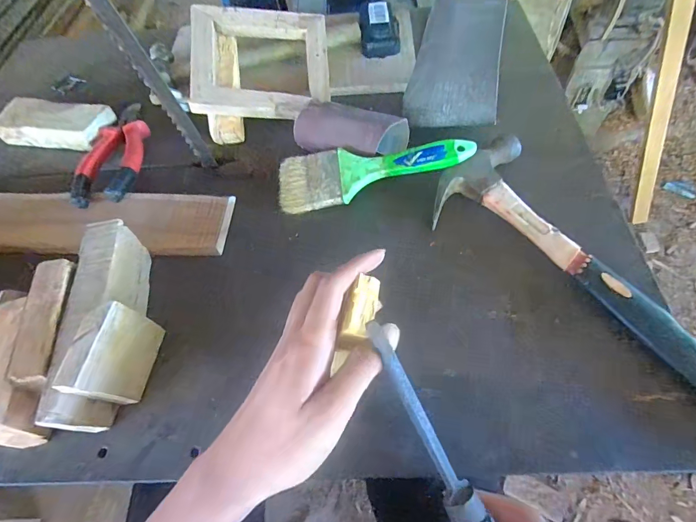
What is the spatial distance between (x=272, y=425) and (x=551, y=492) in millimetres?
950

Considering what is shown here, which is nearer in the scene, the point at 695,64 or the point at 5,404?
the point at 5,404

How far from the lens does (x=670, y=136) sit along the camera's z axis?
140.8 cm

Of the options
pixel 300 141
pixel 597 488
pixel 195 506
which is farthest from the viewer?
pixel 597 488

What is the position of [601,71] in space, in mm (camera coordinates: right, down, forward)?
(767, -574, 1174)

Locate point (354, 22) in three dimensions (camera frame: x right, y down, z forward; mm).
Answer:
(9, -312, 514)

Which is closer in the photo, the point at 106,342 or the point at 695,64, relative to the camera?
the point at 106,342

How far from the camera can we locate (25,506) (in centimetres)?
99.3

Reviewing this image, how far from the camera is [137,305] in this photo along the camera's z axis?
335 mm

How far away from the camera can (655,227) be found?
128.8cm

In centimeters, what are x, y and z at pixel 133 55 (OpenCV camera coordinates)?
(-17.8, -17.1, 32.8)

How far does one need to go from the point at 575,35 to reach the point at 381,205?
121.8cm

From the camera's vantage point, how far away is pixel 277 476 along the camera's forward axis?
214 mm

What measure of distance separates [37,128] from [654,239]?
154.8cm

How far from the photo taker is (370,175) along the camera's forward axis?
38.4 centimetres

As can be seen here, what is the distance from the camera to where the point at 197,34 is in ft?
1.504

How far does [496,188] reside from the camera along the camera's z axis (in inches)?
14.49

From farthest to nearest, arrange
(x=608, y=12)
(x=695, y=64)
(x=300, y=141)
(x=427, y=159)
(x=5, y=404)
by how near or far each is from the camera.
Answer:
(x=695, y=64) > (x=608, y=12) > (x=300, y=141) > (x=427, y=159) > (x=5, y=404)

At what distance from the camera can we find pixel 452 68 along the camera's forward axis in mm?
429

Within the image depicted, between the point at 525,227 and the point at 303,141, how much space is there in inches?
9.54

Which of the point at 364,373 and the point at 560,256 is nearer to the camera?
the point at 364,373

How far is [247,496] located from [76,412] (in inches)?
5.54

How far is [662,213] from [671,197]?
7.8cm
